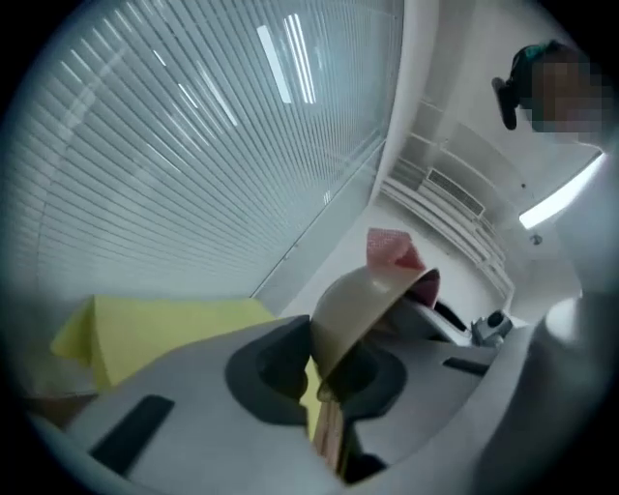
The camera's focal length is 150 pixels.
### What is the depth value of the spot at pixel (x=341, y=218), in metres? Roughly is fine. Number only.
1.3

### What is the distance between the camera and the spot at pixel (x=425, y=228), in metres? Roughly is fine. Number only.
1.9

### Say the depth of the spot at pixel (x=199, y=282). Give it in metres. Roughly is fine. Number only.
0.4

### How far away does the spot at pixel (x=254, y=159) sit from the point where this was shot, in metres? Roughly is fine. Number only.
0.4

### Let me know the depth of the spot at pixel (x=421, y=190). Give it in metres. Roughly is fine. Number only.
1.6

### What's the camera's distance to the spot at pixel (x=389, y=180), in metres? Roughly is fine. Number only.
1.7

